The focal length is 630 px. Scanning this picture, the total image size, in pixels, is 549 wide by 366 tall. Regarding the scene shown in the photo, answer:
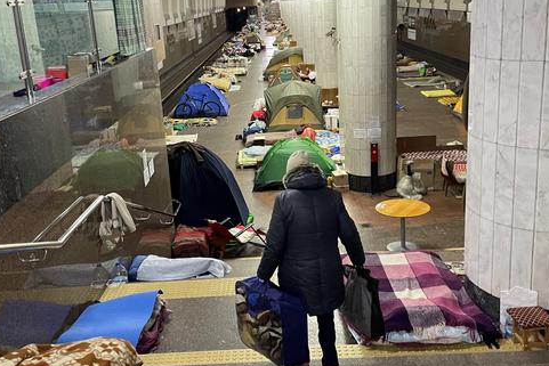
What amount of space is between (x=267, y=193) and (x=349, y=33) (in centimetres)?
343

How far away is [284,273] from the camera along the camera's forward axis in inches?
165

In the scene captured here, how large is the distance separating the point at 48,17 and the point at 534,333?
475cm

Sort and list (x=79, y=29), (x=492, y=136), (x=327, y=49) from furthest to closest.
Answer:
1. (x=327, y=49)
2. (x=79, y=29)
3. (x=492, y=136)

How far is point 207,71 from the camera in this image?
105 ft

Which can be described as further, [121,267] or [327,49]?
[327,49]

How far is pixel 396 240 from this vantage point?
9567 millimetres

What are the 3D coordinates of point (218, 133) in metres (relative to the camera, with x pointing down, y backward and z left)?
(-1.39, -17.82, 1.59)

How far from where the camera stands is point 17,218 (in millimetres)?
4371

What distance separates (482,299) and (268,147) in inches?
396

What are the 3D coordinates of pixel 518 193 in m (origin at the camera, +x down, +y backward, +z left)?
(0.08, -4.76, -1.83)

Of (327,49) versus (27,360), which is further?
(327,49)

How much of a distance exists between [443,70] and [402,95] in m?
5.62

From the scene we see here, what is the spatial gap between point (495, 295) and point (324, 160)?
764cm

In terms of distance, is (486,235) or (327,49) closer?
(486,235)

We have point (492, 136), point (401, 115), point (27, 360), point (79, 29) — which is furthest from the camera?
point (401, 115)

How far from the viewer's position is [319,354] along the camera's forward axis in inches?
184

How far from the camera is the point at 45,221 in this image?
4.88m

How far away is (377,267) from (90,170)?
9.52 ft

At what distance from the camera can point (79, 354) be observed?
4.03 m

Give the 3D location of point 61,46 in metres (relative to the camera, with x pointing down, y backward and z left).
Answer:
(-1.26, -5.74, 1.96)

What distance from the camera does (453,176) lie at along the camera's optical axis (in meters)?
11.0

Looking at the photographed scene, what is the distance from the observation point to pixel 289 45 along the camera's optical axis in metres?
33.6
